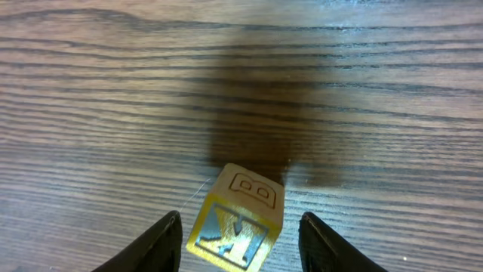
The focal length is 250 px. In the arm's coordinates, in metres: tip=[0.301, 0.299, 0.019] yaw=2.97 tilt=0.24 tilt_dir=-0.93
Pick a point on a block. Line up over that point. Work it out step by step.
Block: at (237, 227)
Where the gripper would land: (238, 225)
Error right in the picture: about 0.001 m
Error up in the picture: about 0.002 m
Picture right, in the arm's axes = (cos(yaw), sin(yaw)) = (cos(2.97), sin(2.97)) = (-0.985, 0.171)
Picture up, in the arm's axes = (-sin(yaw), cos(yaw)) = (-0.171, -0.985)
Move = error right * picture right + error up * picture up = 0.001 * (-0.985, 0.171) + 0.002 * (-0.171, -0.985) = (-0.001, -0.002) m
New position = tip + move = (0.301, 0.299) + (-0.001, -0.002) = (0.300, 0.297) m
Length of the move = sqrt((-0.001)^2 + (-0.002)^2) = 0.002 m
Lined up before moving (within 0.02 m)? 0.002 < 0.02, so yes
